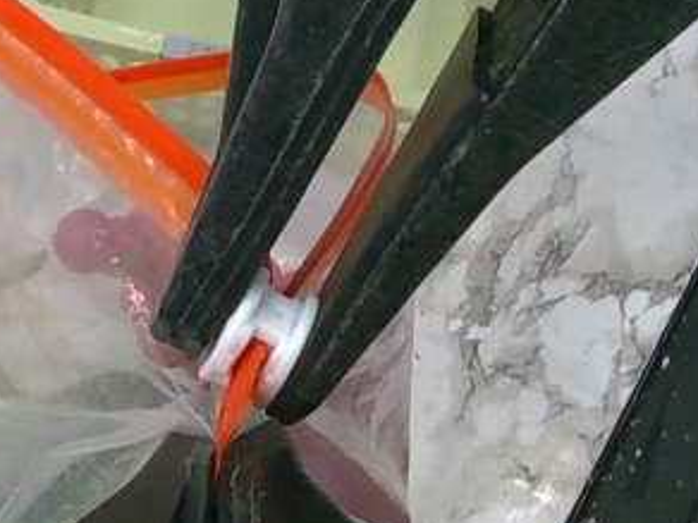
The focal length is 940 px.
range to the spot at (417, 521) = 39 centimeters
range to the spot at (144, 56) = 38 centimeters
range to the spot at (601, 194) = 48 centimeters
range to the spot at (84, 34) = 37 centimeters
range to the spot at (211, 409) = 13 centimeters
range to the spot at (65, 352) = 16 centimeters
